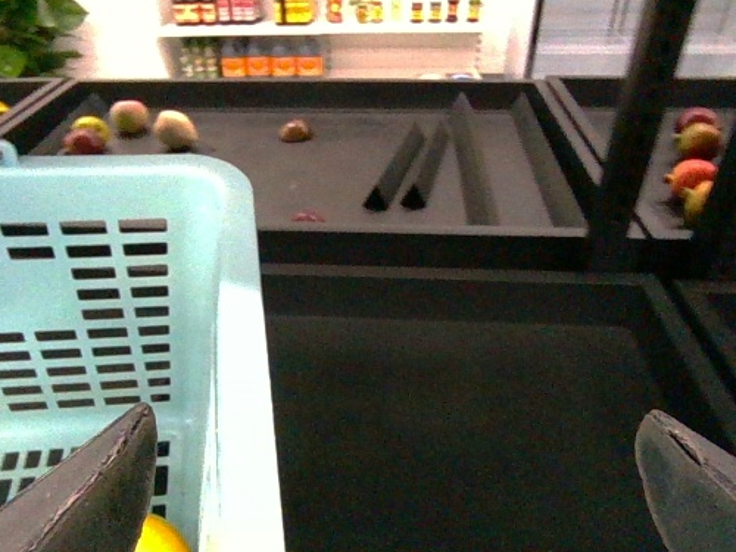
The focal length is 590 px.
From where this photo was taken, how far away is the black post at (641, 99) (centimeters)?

71.0 centimeters

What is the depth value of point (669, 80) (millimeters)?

696 millimeters

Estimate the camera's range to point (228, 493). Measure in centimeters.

17.3 centimeters

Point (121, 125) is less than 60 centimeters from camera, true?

no

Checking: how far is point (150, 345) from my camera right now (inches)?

14.3 inches

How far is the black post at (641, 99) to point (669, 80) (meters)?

0.034 meters

